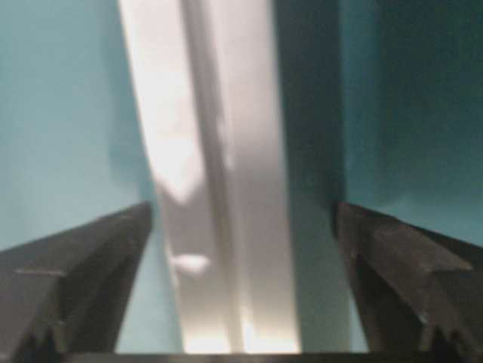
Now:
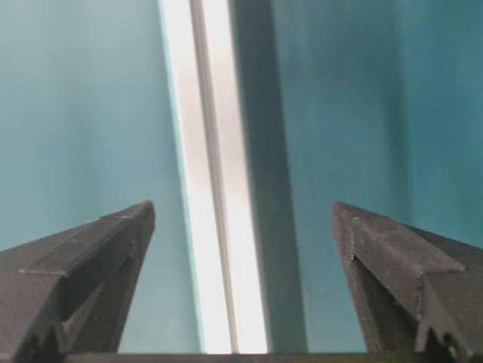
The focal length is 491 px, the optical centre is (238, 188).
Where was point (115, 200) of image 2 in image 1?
[38, 171]
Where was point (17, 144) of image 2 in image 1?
out of view
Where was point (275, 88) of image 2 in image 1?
out of view
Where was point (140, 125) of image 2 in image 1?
[69, 38]
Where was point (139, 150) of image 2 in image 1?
[73, 87]
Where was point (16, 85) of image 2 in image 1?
out of view
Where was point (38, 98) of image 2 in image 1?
out of view
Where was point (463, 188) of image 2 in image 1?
out of view
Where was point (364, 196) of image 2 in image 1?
[478, 178]
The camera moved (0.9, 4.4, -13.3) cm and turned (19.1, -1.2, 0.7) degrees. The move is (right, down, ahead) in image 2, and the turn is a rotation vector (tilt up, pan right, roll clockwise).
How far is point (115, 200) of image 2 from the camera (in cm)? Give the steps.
Same point in image 1: (38, 171)
Lens distortion: small
Without the rotation = (38, 171) rotated by (-19.1, 1.2, -0.7) degrees = (42, 341)
Disparity in y = 341 − 200 = 141 px
Pixels from centre = 341 − 188 = 153 px
Depth = (focal length × move down − pixels from centre × move ahead) ÷ disparity = (491 × 4.4 − 153 × (-13.3)) ÷ 141 = (2160.4 − (-2034.9)) ÷ 141 = 4195.3 ÷ 141 = 29.8 cm
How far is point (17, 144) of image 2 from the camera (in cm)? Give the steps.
Same point in image 1: out of view, so can't triangulate
Estimated depth ≈ 29.4 cm
